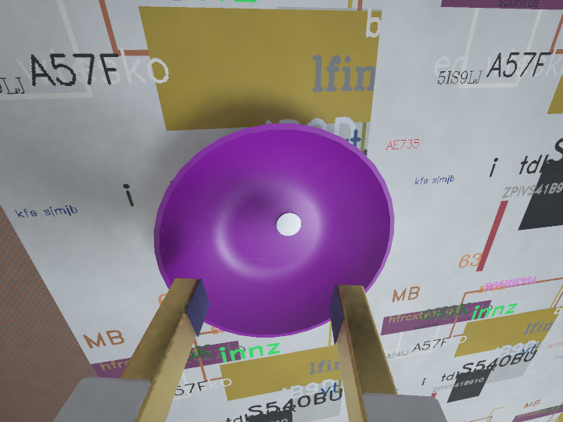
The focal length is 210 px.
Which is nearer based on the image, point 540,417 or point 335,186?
point 335,186

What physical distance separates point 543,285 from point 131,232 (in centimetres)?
43.6

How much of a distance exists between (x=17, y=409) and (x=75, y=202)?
1963 mm

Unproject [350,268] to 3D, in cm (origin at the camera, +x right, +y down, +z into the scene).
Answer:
(5.6, 4.7, 17.2)

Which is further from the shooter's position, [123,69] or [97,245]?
[97,245]

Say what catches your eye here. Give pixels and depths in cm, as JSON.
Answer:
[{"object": "coin", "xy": [288, 223], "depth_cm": 16.5}, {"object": "bowl", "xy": [245, 238], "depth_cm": 16.7}]

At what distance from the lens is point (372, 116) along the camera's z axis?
0.151 metres

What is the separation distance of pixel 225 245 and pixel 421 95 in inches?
7.14

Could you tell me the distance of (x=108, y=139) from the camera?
0.436ft

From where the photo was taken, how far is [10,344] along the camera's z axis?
0.994 m

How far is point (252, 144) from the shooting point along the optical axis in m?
0.122

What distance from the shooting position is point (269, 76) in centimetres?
13.3

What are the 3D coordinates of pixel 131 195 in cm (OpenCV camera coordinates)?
(-10.4, -1.1, 14.7)

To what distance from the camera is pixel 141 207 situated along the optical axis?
0.495 ft

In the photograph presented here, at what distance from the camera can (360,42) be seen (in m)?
0.133

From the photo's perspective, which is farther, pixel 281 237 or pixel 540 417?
pixel 540 417

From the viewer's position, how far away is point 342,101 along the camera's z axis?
144 mm

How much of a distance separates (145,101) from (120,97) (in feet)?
0.045
